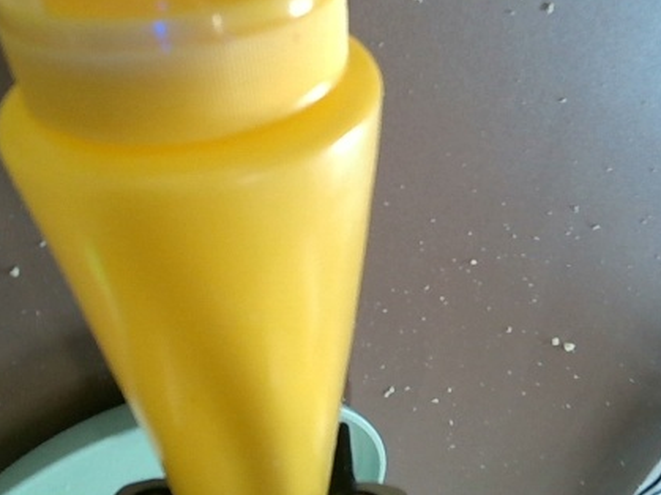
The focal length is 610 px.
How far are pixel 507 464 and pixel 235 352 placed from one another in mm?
423

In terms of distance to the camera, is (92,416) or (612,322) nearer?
(92,416)

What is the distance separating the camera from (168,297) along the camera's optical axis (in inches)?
2.64

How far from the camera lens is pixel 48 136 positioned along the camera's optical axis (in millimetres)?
60

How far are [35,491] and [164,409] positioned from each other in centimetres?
15.7

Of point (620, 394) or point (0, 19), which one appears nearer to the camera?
point (0, 19)

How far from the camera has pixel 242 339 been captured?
7.2cm

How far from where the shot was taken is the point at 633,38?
0.230 metres

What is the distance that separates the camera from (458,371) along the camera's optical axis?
1.080 ft

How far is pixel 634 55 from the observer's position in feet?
0.775

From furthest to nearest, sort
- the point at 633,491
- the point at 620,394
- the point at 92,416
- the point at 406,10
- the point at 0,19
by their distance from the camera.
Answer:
the point at 633,491 > the point at 620,394 > the point at 92,416 > the point at 406,10 > the point at 0,19

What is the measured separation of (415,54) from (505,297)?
15.3 cm

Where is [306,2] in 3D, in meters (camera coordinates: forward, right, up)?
(0.066, -0.003, 0.027)

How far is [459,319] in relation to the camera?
0.299m

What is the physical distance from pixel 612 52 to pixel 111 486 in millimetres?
255

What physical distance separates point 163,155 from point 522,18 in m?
0.176

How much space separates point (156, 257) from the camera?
0.210 feet

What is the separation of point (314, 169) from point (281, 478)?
52mm

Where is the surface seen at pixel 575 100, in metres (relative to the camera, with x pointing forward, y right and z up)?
(0.237, 0.095, 0.057)

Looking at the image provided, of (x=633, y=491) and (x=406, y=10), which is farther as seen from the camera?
(x=633, y=491)

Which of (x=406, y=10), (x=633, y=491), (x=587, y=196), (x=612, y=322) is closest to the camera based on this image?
(x=406, y=10)

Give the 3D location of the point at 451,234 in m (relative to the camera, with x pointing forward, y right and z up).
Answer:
(0.255, 0.050, 0.006)

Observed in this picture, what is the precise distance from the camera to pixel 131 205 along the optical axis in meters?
0.061
